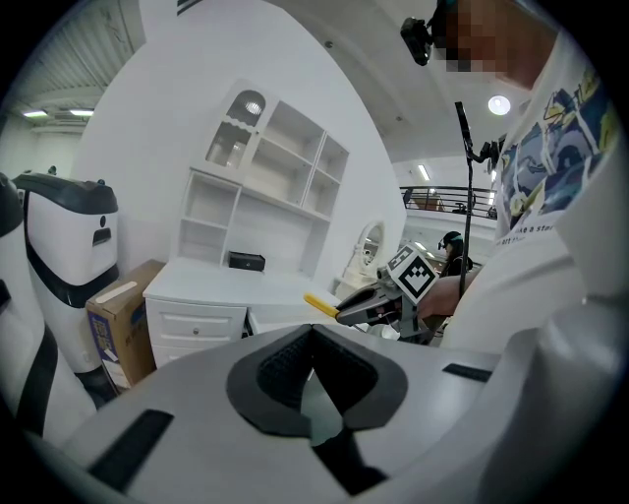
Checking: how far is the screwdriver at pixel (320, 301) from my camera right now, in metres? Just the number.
0.268
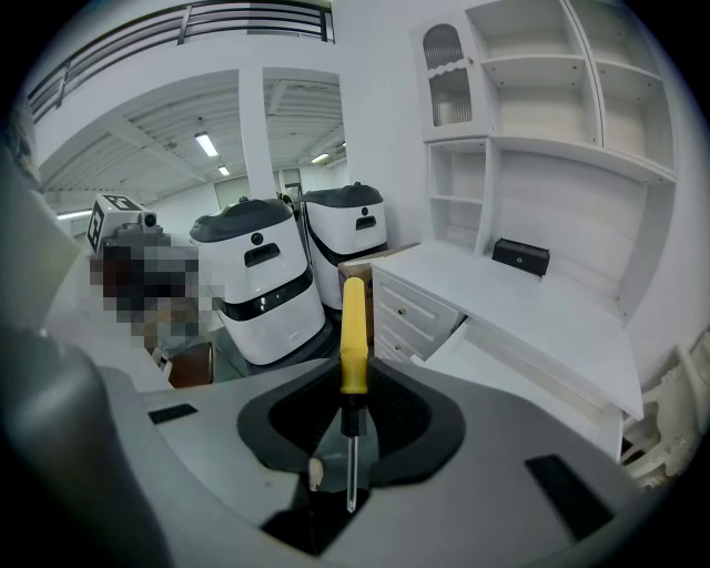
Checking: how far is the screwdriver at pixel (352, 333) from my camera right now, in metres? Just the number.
0.125
